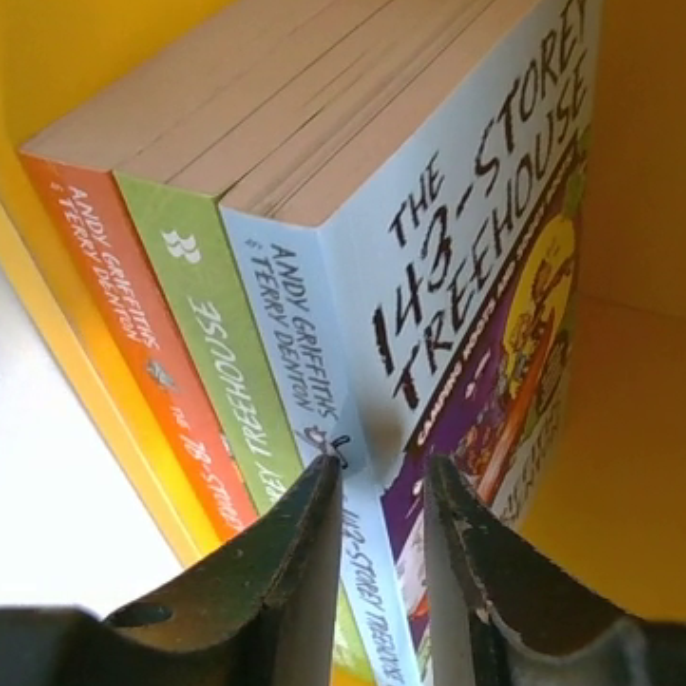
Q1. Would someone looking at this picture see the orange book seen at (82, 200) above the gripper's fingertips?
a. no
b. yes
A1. b

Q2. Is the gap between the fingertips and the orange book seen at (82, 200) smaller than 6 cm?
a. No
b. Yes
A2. a

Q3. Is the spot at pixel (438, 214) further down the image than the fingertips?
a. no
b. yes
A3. a

